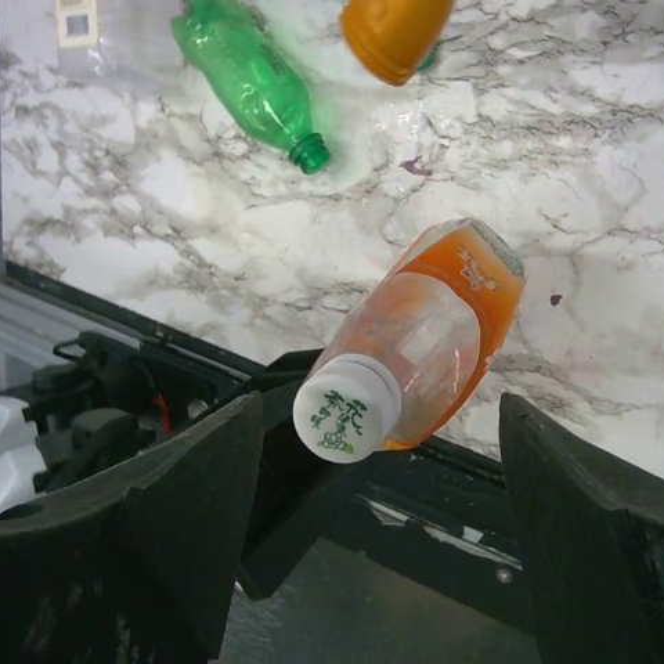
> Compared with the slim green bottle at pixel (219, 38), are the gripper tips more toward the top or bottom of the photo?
bottom
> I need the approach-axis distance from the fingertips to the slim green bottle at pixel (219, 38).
35.4 centimeters
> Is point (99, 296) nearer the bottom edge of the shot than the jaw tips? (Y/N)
N
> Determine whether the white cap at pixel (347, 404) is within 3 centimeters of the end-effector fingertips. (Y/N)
Y
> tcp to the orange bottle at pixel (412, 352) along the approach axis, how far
3.2 centimeters
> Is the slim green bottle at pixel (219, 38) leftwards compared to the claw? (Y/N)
Y
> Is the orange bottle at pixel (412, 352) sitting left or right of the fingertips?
right
